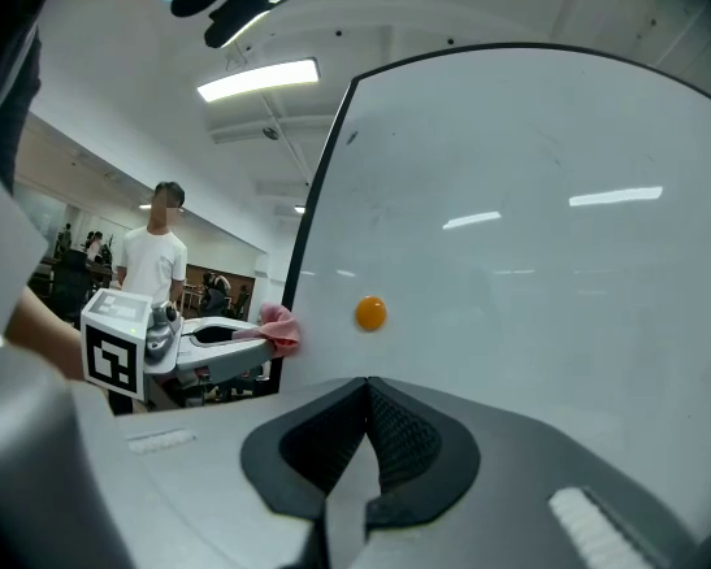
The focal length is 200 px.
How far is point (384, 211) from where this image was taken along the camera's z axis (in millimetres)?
196

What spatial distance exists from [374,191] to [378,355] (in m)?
0.172

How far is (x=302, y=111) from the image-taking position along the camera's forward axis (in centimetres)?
206.7

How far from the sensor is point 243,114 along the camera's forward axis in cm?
209.1

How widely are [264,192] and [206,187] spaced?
1.346 meters

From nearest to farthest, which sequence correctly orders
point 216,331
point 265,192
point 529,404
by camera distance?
point 529,404 < point 216,331 < point 265,192

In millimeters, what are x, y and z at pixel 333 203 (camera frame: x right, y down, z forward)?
(-29, -102, 237)

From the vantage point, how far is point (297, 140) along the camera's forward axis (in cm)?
248.1

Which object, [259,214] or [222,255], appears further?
[222,255]

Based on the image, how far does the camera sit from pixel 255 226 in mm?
4324

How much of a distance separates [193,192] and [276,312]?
3.846m

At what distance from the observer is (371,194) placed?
20.9cm

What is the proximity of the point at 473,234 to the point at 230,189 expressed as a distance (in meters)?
4.486

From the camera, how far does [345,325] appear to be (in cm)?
19.4

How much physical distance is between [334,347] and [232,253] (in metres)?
5.945

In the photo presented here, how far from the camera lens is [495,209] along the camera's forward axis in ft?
0.454

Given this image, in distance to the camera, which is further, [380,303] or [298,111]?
[298,111]

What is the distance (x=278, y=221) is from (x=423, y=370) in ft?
18.384

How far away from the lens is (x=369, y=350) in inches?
6.90

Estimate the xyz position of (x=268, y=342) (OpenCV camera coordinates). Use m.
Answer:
(-0.096, 0.063, 0.202)

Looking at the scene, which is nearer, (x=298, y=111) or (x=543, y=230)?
(x=543, y=230)

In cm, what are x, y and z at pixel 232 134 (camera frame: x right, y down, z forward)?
(-200.5, -237.8, 240.7)

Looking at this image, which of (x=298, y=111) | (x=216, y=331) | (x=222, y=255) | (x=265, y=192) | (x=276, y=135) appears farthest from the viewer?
(x=222, y=255)
